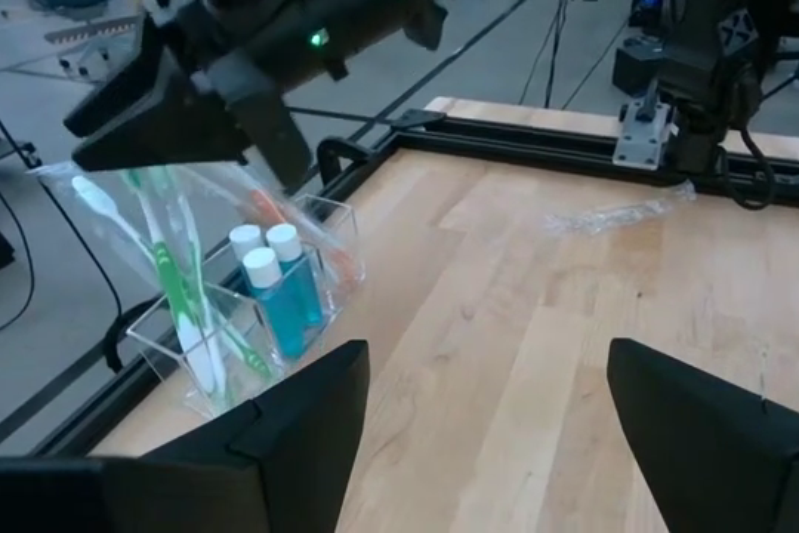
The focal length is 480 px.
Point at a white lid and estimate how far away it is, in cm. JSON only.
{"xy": [262, 267], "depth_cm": 33.0}
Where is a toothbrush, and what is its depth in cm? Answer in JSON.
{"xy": [90, 193], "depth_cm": 31.3}
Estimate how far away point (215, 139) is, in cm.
24.5
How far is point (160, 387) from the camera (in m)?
0.370
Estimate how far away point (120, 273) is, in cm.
179.7
